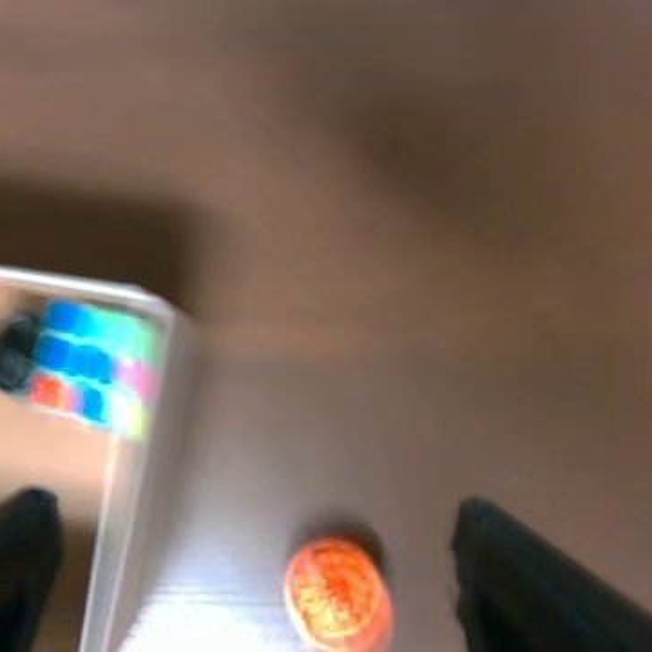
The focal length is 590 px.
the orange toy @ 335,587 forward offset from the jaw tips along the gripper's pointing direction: 16 cm
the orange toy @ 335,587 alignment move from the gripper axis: right 4 cm; down 19 cm
